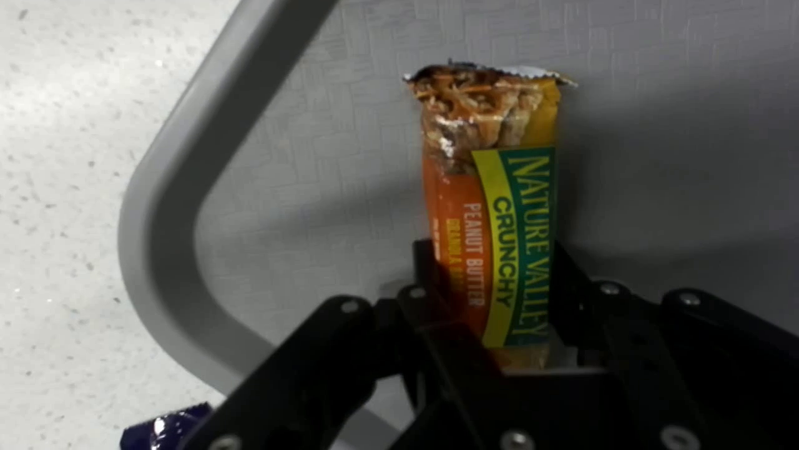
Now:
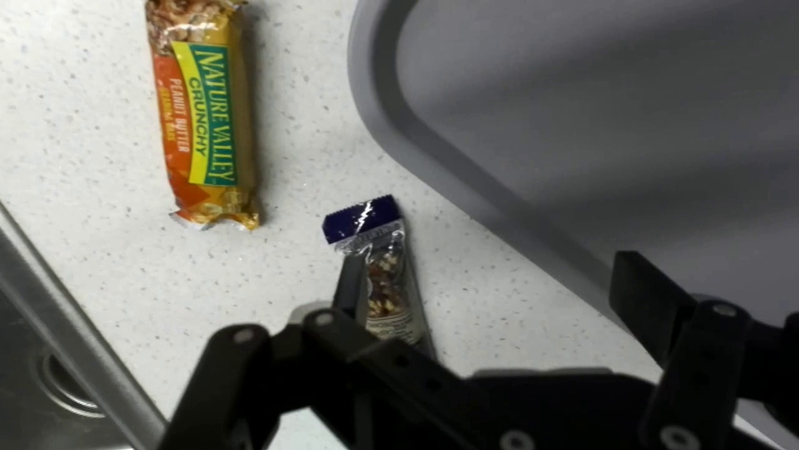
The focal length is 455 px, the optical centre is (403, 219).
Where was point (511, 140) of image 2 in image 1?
hidden
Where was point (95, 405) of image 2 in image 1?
out of view
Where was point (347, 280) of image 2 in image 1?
on the gripper
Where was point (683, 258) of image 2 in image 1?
out of view
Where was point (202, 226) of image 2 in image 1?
out of view
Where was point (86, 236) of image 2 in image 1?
out of view
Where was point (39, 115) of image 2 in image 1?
out of view
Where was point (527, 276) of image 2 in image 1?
out of view
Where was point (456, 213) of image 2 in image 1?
hidden
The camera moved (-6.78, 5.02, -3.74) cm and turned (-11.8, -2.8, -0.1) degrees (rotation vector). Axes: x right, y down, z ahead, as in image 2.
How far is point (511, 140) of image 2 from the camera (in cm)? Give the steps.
Same point in image 1: hidden, so can't triangulate
Depth ≈ 22.9 cm
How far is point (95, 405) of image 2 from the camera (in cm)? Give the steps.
Same point in image 1: out of view, so can't triangulate
Depth ≈ 34.8 cm
